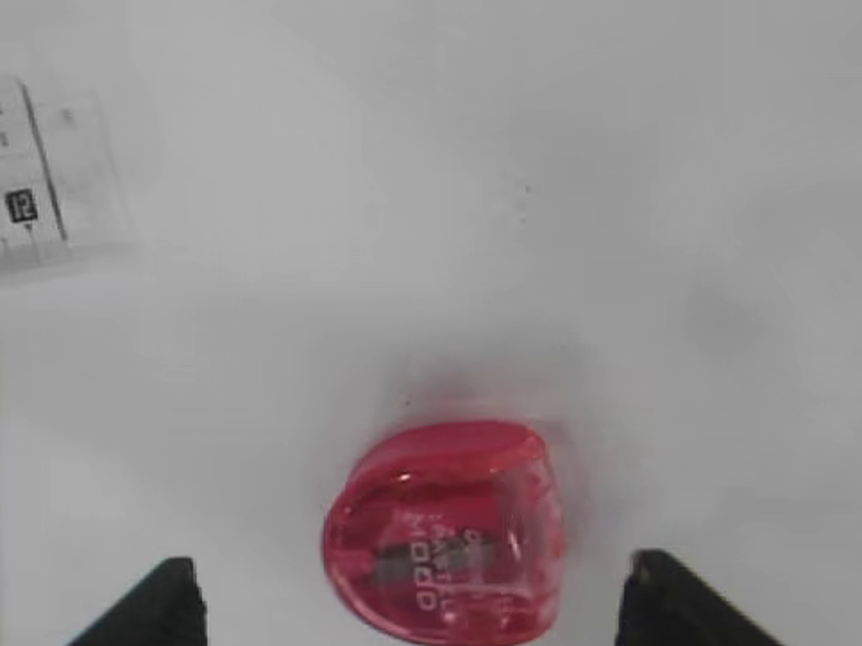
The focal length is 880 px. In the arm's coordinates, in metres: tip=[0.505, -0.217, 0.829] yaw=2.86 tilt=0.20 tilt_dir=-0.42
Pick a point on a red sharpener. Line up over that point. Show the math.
Red sharpener: at (447, 530)
Spot straight below the gripper: (433, 493)
Offset right in the picture ≈ 0.003 m
Offset up in the picture ≈ -0.006 m
Picture right, in the arm's axes = (cos(yaw), sin(yaw)) = (cos(2.86), sin(2.86)) = (-0.961, 0.278)
Picture up, in the arm's axes = (-sin(yaw), cos(yaw)) = (-0.278, -0.961)
Move = offset right * picture right + offset up * picture up = 0.003 * (-0.961, 0.278) + (-0.006) * (-0.278, -0.961) = (-0.001, 0.007) m
Goal = tip + move = (0.505, -0.217) + (-0.001, 0.007) = (0.504, -0.210) m
Length of the move = sqrt((-0.001)^2 + 0.007^2) = 0.007 m
Lined up already (within 0.02 m)? 0.007 < 0.02, so yes
